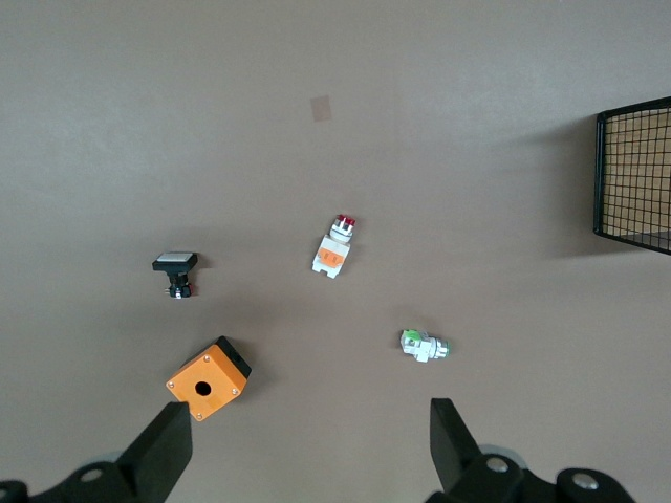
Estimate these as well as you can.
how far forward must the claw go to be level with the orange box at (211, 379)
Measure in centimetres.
~35 centimetres
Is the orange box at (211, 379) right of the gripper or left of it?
Left
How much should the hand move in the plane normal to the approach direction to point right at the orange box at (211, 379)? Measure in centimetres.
16 centimetres to the left and 13 centimetres down
